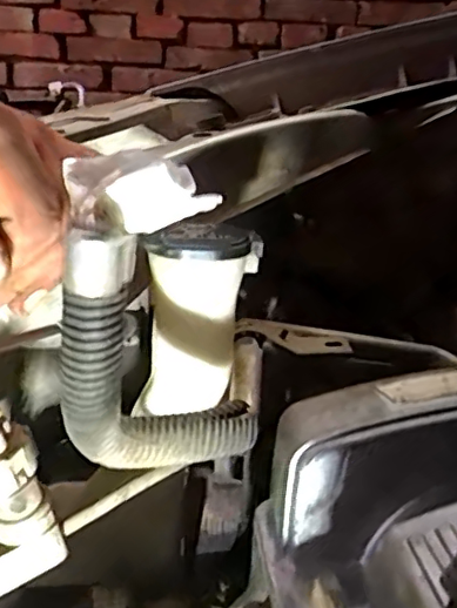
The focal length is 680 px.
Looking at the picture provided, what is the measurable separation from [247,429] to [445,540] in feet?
0.38

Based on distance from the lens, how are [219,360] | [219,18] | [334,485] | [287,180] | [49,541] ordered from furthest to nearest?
[219,18] → [287,180] → [219,360] → [49,541] → [334,485]

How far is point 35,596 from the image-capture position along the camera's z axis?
0.40 meters

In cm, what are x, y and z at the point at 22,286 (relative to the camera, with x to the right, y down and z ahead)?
(-8.6, -0.7, 28.2)

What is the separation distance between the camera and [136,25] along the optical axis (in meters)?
1.62

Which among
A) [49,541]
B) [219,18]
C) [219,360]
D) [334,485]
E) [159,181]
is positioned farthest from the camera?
[219,18]

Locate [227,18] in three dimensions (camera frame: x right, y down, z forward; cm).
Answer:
(-0.3, -70.3, 164.5)

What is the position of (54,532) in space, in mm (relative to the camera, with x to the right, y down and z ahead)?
(-77, 101, 301)

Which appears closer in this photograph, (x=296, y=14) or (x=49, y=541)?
(x=49, y=541)

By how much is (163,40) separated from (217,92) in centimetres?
127.0

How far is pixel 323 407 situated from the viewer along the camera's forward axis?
25.9cm

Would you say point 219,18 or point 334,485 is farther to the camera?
point 219,18

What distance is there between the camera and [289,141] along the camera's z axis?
424 mm

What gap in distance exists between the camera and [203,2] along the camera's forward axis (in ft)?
5.34

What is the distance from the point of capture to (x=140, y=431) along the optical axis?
10.96 inches

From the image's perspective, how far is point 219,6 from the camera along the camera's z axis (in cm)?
163.2

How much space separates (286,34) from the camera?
1638 mm

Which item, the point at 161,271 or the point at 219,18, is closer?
the point at 161,271

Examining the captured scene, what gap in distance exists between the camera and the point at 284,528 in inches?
10.03

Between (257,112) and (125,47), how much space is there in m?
1.25

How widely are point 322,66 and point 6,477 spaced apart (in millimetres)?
391

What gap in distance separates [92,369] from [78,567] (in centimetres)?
21.2

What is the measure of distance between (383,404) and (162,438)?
3.61 inches
